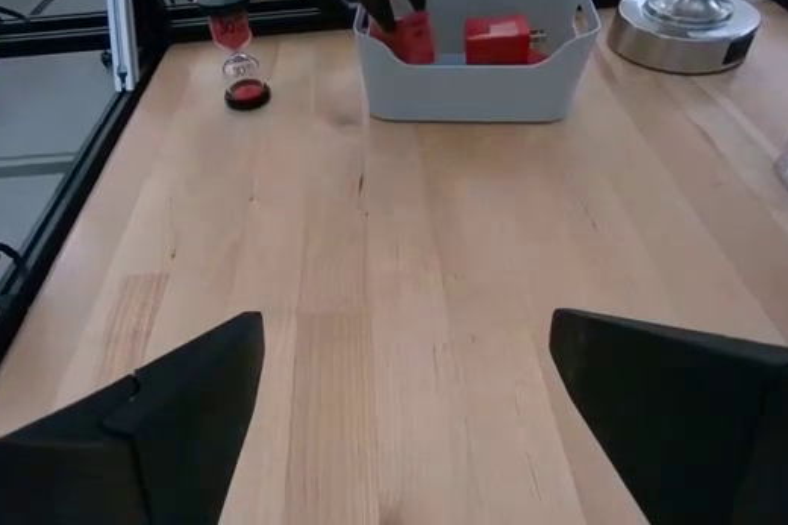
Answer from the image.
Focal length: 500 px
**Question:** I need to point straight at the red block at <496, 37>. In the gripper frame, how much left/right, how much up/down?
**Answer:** 9.9 centimeters right; 7.9 centimeters up

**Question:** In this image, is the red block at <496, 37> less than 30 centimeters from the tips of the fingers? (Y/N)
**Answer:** N

